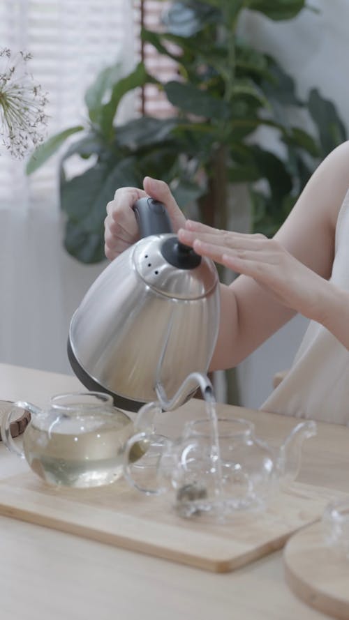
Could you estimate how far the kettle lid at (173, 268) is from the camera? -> The kettle lid at (173, 268) sits about 155 cm away.
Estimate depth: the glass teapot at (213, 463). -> About 149 cm.
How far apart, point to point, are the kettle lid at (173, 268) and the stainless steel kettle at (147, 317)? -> Estimated: 6 cm.
